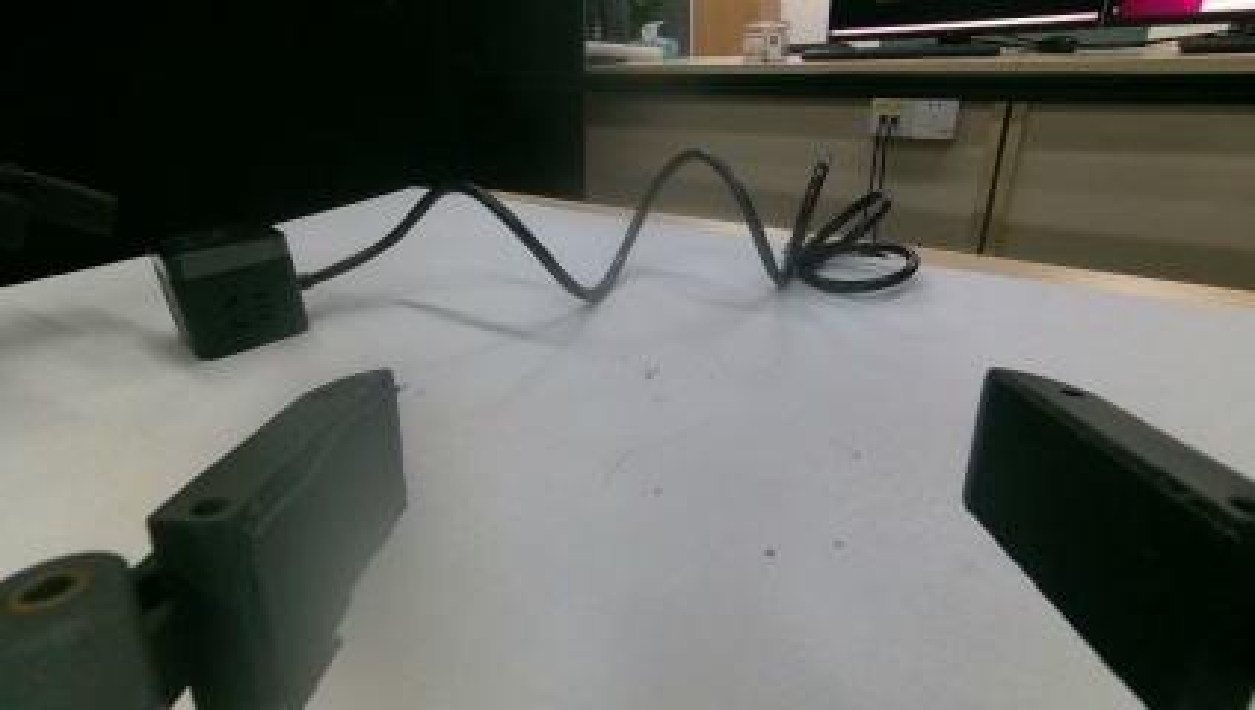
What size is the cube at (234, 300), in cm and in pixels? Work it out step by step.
Actual size ≈ 6.3 cm
Edges: (213, 230), (248, 346)
Size in the image = √((248 - 213)² + (346 - 230)²) = 121 px
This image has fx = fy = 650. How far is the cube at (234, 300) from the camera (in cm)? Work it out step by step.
Depth = focal length · actual size / size in the image = 650 · 6.3 / 121 = 33.8 cm
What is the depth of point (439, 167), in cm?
118.4
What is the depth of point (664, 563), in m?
0.197
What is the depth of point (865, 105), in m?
1.372
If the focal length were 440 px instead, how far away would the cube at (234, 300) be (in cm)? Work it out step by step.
Depth = focal length · actual size / size in the image = 440 · 6.3 / 121 = 22.9 cm
